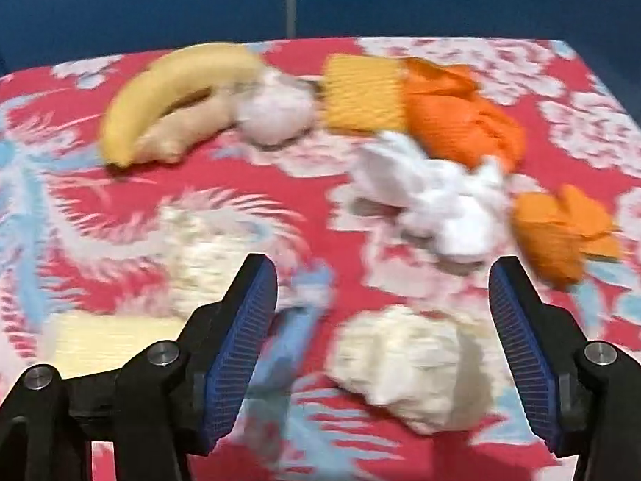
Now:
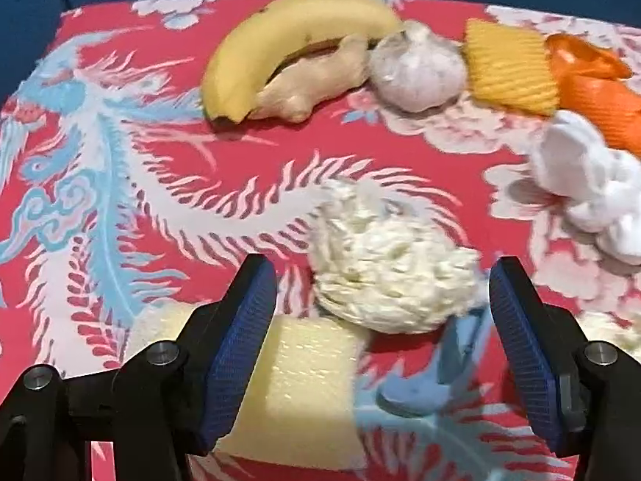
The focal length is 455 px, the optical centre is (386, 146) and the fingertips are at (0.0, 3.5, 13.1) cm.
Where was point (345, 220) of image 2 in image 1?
[176, 236]
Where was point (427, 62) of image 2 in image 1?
[275, 101]
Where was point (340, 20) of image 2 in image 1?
[211, 71]
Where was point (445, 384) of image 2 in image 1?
[270, 369]
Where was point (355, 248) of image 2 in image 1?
[183, 258]
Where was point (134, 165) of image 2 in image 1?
[50, 208]
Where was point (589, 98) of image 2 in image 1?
[429, 114]
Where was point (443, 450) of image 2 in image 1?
[279, 427]
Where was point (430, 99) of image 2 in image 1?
[282, 133]
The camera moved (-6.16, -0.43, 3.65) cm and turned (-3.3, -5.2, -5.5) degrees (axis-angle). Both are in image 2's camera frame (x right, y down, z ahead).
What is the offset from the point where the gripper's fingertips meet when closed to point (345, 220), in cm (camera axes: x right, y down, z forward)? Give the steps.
Match in image 1: (176, 236)
Lens distortion: too large to triangulate
Depth by eye ≈ 15.1 cm
Right of the camera = (x − centre x) × depth / focal length = (345 − 386) × 15.1 / 455 = -1.4 cm
Down from the camera = (y − centre y) × depth / focal length = (220 − 146) × 15.1 / 455 = 2.5 cm
Offset = (right, down, depth) − fingertips = (-1.4, 2.5, 15.1) − (0.0, 3.5, 13.1) = (-1.4, -1.0, 2.0) cm
Between the fingers? no
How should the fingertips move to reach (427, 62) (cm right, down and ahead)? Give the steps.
Match in image 1: (275, 101)
Lens distortion: small
With the camera's turn undone = (275, 101) rotated by (3.3, 5.2, 5.5) degrees = (323, 67)
Shift in x = 323 − 427 = -104 px
Pixels from centre = 323 − 386 = -63 px
Depth = (focal length × move right − pixels from centre × move ahead) / shift = (455 × (-6.16) − (-63) × 3.65) / (-104) = (-2802.8 − (-229.95)) / (-104) = -2572.85 / (-104) = 24.7 cm
Right of the camera = (x − centre x) × depth / focal length = (427 − 386) × 24.7 / 455 = 2.2 cm
Down from the camera = (y − centre y) × depth / focal length = (62 − 146) × 24.7 / 455 = -4.6 cm
Offset = (right, down, depth) − fingertips = (2.2, -4.6, 24.7) − (0.0, 3.5, 13.1) = (2.2, -8.1, 11.6) cm
Between the fingers? no
